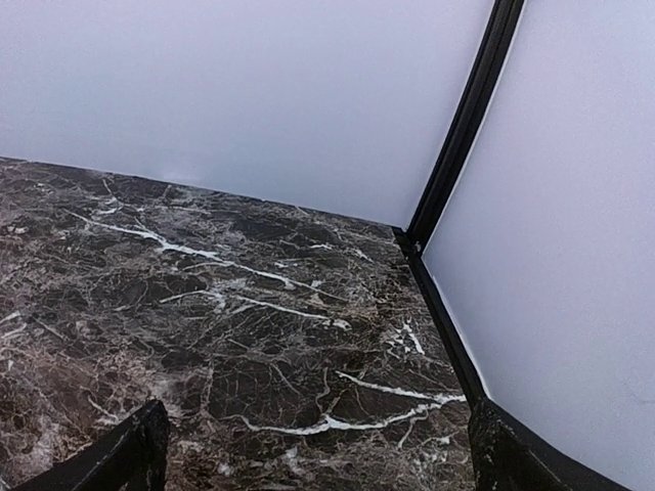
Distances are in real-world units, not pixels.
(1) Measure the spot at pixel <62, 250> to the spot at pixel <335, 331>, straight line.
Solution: They're about 27.3 cm apart.
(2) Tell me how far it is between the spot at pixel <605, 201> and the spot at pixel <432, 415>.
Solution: Close to 23.4 cm.
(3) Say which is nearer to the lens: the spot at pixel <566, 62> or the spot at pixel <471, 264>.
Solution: That would be the spot at pixel <566, 62>.
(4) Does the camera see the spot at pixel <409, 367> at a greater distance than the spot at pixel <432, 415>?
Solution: yes
